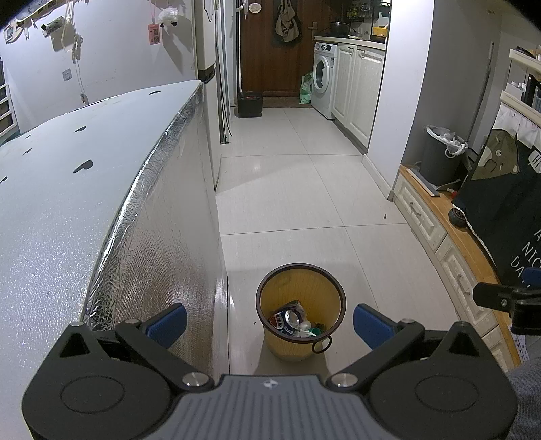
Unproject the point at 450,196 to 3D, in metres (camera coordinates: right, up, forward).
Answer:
(0.945, 0.262, 1.053)

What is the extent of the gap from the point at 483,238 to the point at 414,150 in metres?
0.638

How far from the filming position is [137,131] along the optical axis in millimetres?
266

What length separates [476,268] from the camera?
765 mm

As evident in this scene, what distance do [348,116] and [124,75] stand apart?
5.828 ft

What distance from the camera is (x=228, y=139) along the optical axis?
6.246ft

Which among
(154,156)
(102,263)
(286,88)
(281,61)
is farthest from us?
(286,88)

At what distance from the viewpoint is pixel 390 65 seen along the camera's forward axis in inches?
43.31

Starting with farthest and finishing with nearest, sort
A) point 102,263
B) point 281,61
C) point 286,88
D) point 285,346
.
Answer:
1. point 286,88
2. point 281,61
3. point 285,346
4. point 102,263

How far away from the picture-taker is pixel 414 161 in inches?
48.13

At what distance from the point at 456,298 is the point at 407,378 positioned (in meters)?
1.191

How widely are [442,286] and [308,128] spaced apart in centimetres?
180.3

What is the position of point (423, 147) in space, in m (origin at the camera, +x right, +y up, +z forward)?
(0.863, 0.559, 1.146)

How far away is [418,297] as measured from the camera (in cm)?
96.8

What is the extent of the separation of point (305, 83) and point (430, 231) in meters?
2.442

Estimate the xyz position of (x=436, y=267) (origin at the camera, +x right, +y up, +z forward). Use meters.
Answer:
(0.831, -0.104, 1.062)

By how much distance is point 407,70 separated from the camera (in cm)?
96.5

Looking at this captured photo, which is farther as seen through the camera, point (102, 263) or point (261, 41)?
point (261, 41)

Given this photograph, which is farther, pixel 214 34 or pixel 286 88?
pixel 286 88

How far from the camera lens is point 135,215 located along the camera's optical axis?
0.175 m

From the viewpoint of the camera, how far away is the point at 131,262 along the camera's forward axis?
0.544 feet

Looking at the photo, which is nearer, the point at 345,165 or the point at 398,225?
the point at 398,225

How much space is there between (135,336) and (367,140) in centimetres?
195.9
